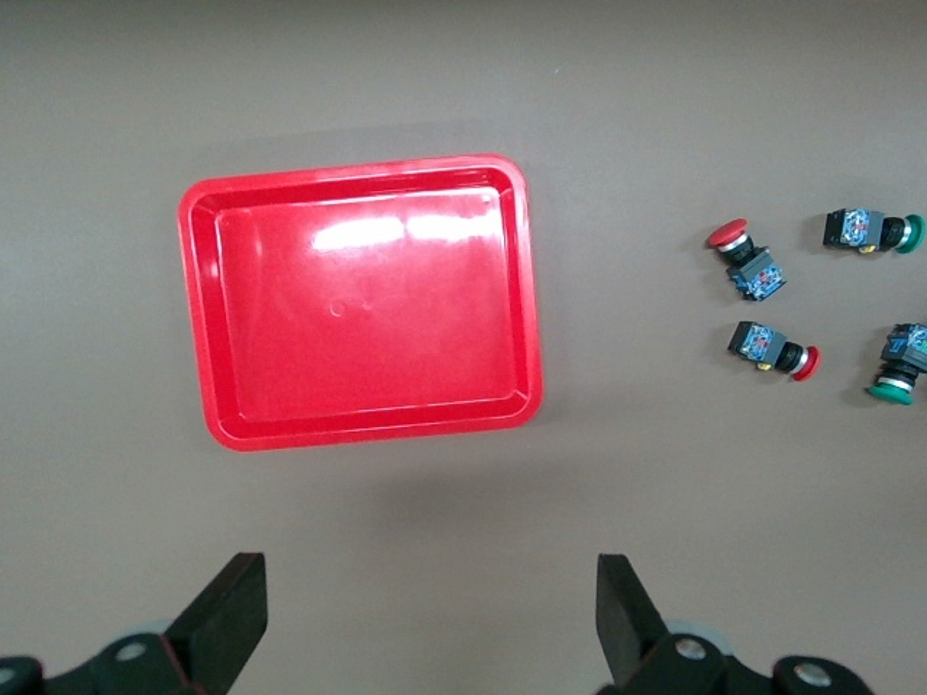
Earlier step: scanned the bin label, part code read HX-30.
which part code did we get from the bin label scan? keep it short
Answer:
HX-30
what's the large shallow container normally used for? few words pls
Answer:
Holding or carrying items
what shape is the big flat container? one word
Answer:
Rectangular
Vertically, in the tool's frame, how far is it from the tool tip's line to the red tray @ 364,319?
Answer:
Should be 6.1 cm up.
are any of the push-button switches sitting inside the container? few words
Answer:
No, all outside it
